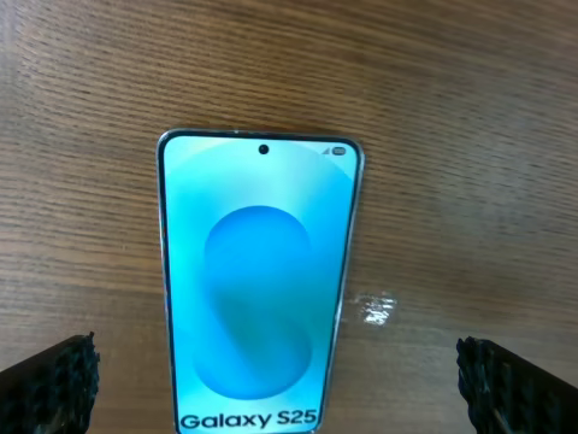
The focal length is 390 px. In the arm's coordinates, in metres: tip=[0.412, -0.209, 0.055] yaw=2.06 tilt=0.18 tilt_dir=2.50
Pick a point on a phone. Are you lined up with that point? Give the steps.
Phone: pixel (258, 188)
Spot straight below the gripper: (260, 252)
Gap right in the image ≈ 0.000 m
Gap up in the image ≈ 0.025 m
Image right, in the arm's axes = (cos(yaw), sin(yaw)) = (cos(2.06), sin(2.06)) = (-0.470, 0.883)
Image up, in the arm's axes = (-sin(yaw), cos(yaw)) = (-0.883, -0.470)
Move = gap right · image right + gap up · image up = 0.000 · (-0.470, 0.883) + 0.025 · (-0.883, -0.470) = (-0.022, -0.012) m
Goal = tip + move = (0.412, -0.209) + (-0.022, -0.012) = (0.390, -0.221) m
Distance to move = √((-0.022)² + (-0.012)²) = 0.025 m
Lined up (within 0.02 m)? 0.025 ≥ 0.02, so no
